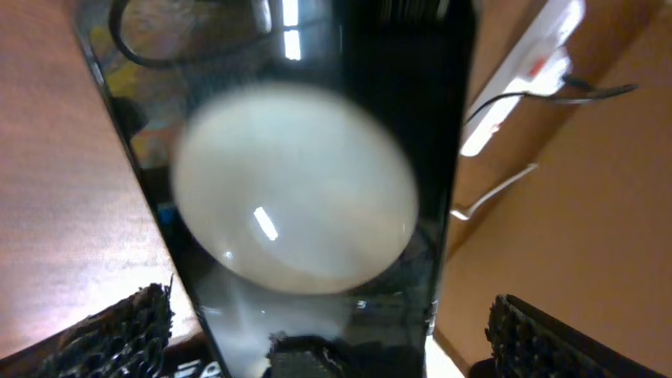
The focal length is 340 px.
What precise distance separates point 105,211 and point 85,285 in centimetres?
6.9

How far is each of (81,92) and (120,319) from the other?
0.510 ft

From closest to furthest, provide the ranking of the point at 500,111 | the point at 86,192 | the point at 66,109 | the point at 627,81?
1. the point at 66,109
2. the point at 86,192
3. the point at 500,111
4. the point at 627,81

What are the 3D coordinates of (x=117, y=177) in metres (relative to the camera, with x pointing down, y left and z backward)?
(-0.007, 0.140, -0.216)

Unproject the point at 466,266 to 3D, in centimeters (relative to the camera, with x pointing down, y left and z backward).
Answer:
(18.4, -31.3, -81.9)

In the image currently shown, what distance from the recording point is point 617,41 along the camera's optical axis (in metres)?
0.603

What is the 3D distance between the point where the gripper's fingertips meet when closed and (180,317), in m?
0.300

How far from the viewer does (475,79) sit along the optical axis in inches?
15.62

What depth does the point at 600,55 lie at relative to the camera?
59.7 centimetres

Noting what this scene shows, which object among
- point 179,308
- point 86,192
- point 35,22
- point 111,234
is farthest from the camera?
point 179,308

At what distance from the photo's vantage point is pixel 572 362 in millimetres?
66

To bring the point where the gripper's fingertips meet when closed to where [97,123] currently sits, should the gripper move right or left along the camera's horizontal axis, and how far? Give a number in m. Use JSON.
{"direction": "left", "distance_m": 0.134}

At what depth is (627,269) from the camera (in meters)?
0.610

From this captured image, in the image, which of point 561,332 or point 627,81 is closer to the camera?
point 561,332

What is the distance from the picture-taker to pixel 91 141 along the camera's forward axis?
193mm

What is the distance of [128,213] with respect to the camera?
0.235m

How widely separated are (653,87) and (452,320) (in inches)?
24.70

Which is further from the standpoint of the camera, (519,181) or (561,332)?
(519,181)

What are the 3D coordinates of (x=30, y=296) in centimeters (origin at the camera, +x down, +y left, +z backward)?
(7.3, 20.7, -22.9)

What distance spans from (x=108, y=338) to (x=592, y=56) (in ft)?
2.469

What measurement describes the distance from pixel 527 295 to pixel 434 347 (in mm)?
263

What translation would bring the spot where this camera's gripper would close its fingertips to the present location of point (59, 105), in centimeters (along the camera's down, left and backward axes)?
(-7.7, 14.2, -7.9)

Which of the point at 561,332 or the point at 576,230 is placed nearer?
the point at 561,332

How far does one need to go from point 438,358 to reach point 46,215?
84.6 centimetres

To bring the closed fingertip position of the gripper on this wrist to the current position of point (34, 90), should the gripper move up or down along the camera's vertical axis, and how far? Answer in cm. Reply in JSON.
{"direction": "up", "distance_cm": 8.2}

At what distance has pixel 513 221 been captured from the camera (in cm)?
75.9

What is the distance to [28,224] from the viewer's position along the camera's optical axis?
200 millimetres
